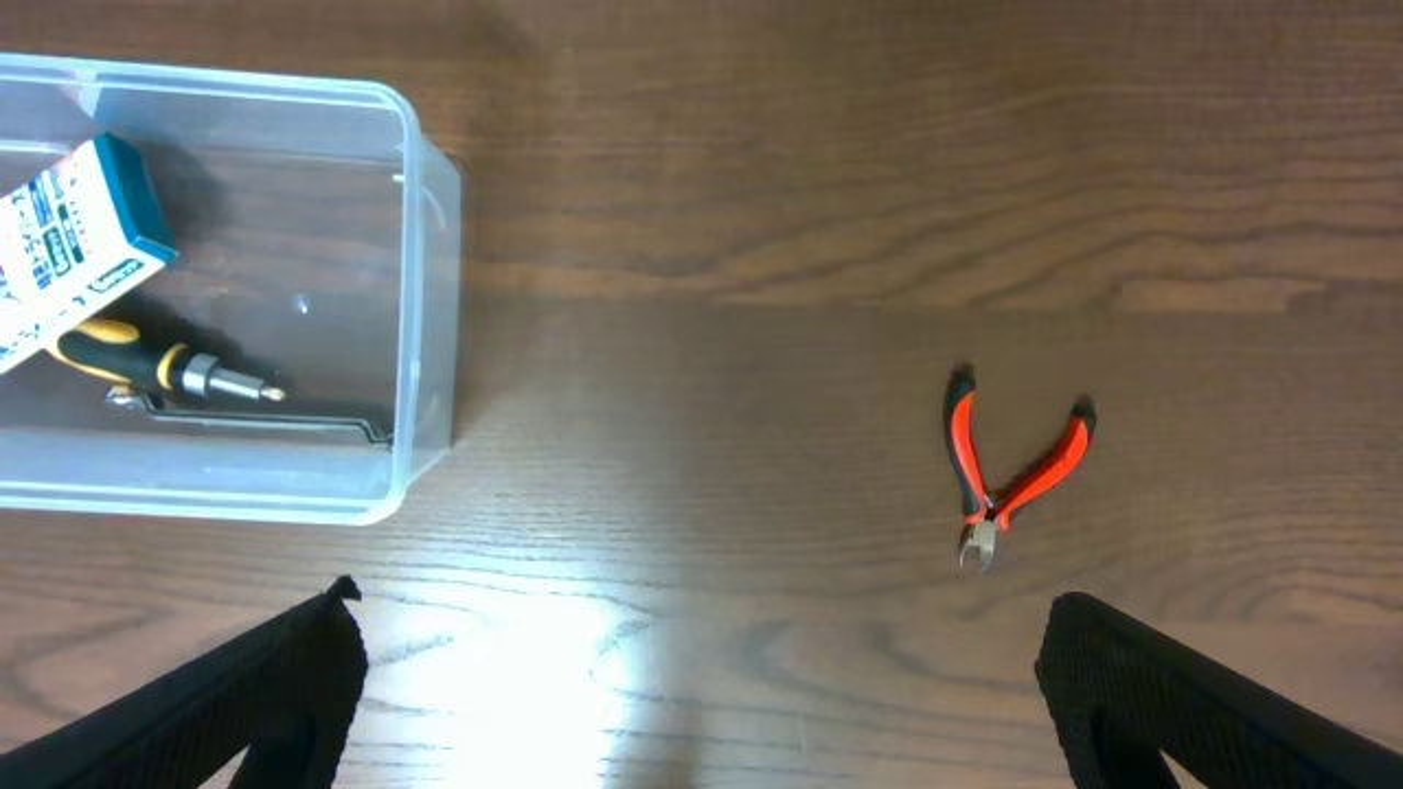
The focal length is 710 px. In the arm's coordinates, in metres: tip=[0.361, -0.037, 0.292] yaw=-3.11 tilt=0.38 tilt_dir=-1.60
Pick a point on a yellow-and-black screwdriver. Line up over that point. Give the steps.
Yellow-and-black screwdriver: at (99, 349)
Where the gripper would land: (685, 429)
Offset right in the picture: about -0.304 m
Offset up in the picture: about 0.043 m
Picture right, in the arm's axes = (cos(yaw), sin(yaw)) = (cos(-3.11), sin(-3.11)) = (-1.000, -0.032)
Picture up, in the arm's axes = (-sin(yaw), cos(yaw)) = (0.032, -1.000)
Move = offset right * picture right + offset up * picture up = -0.304 * (-1.000, -0.032) + 0.043 * (0.032, -1.000) = (0.305, -0.033) m
Goal = tip + move = (0.361, -0.037) + (0.305, -0.033) = (0.666, -0.070) m
Length of the move = sqrt(0.305^2 + (-0.033)^2) = 0.307 m
Lined up already (within 0.02 m)? 0.307 >= 0.02, so no
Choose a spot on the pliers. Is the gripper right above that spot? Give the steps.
Pliers: at (991, 511)
Where the gripper would land: (685, 429)
Offset right in the picture: about 0.173 m
Offset up in the picture: about -0.045 m
Picture right, in the arm's axes = (cos(yaw), sin(yaw)) = (cos(-3.11), sin(-3.11)) = (-1.000, -0.032)
Picture up, in the arm's axes = (-sin(yaw), cos(yaw)) = (0.032, -1.000)
Move = offset right * picture right + offset up * picture up = 0.173 * (-1.000, -0.032) + (-0.045) * (0.032, -1.000) = (-0.174, 0.039) m
Goal = tip + move = (0.361, -0.037) + (-0.174, 0.039) = (0.187, 0.002) m
Length of the move = sqrt((-0.174)^2 + 0.039^2) = 0.178 m
Lined up (within 0.02 m)? 0.178 >= 0.02, so no
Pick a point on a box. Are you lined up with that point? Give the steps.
Box: at (310, 189)
Where the gripper would land: (685, 429)
Offset right in the picture: about -0.207 m
Offset up in the picture: about 0.131 m
Picture right, in the arm's axes = (cos(yaw), sin(yaw)) = (cos(-3.11), sin(-3.11)) = (-1.000, -0.032)
Picture up, in the arm's axes = (-sin(yaw), cos(yaw)) = (0.032, -1.000)
Move = offset right * picture right + offset up * picture up = -0.207 * (-1.000, -0.032) + 0.131 * (0.032, -1.000) = (0.211, -0.124) m
Goal = tip + move = (0.361, -0.037) + (0.211, -0.124) = (0.572, -0.161) m
Length of the move = sqrt(0.211^2 + (-0.124)^2) = 0.245 m
Lined up (within 0.02 m)? 0.245 >= 0.02, so no
